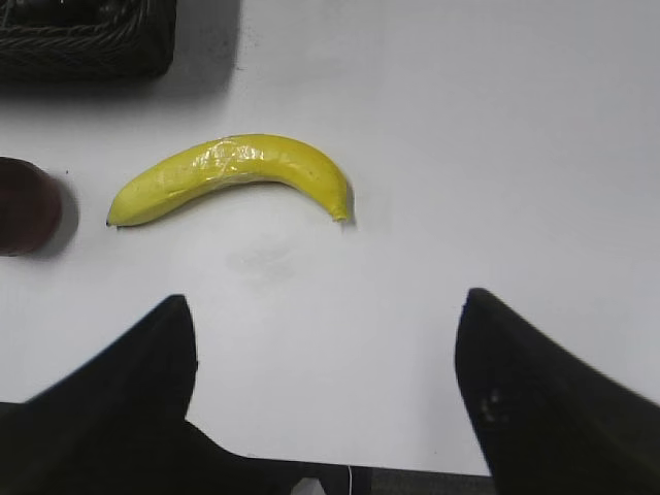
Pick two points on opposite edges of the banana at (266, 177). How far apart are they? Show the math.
Actual size ≈ 15.6 cm
Edge pixels: (131, 181), (342, 176)
Size in the image = √((342 − 131)² + (181 − 176)²) = 211 px
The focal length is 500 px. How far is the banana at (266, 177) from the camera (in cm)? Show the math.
Distance = focal length × actual size ÷ size in the image = 500 × 15.6 ÷ 211 = 37.0 cm
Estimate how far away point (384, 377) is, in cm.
35.6
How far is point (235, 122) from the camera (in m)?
0.41
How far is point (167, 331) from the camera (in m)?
0.10
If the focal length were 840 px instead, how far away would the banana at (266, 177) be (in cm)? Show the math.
Distance = focal length × actual size ÷ size in the image = 840 × 15.6 ÷ 211 = 62.1 cm
